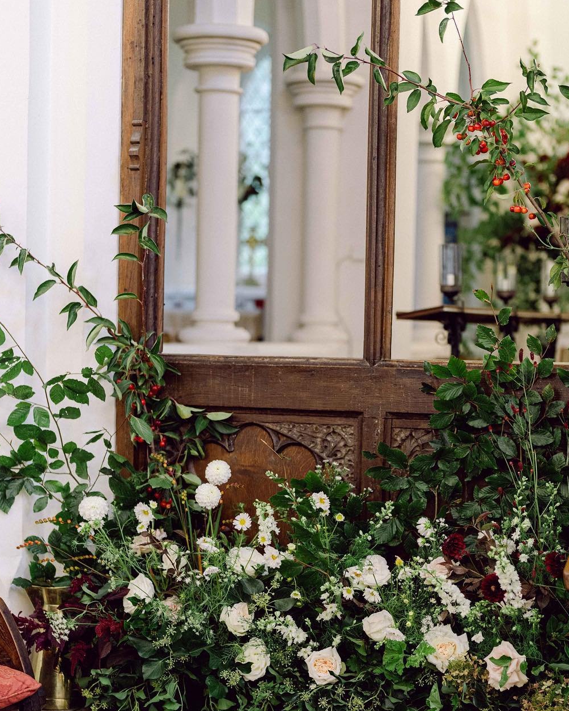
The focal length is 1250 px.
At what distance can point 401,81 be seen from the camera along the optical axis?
456 cm

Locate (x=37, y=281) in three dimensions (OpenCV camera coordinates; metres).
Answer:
(-0.83, -0.25, 4.28)

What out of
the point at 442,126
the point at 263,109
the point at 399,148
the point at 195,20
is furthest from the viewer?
the point at 263,109

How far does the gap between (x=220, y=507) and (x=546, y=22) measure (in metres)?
6.83

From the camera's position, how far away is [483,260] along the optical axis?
8.95m

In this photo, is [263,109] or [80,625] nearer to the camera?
[80,625]

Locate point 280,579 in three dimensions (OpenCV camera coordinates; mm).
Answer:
(-13, 686, 3820)

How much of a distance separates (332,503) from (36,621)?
1022 mm

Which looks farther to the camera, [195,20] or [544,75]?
[195,20]

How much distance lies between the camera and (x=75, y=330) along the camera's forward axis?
436 cm

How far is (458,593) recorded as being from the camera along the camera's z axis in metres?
3.55

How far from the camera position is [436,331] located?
353 inches

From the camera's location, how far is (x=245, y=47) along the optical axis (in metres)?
6.67

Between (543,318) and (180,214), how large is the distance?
5626mm

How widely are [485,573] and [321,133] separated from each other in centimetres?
445

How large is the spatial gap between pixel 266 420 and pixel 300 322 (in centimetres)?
355

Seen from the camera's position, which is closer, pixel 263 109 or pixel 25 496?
pixel 25 496

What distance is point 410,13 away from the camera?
4.84m

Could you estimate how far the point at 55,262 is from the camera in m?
4.30

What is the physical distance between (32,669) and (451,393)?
1512 millimetres

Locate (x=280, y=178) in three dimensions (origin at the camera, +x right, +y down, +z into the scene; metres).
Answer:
(-0.03, -1.18, 8.43)

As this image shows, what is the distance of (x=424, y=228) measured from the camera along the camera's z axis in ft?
30.5

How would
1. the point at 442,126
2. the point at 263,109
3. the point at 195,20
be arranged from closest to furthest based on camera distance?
the point at 442,126, the point at 195,20, the point at 263,109
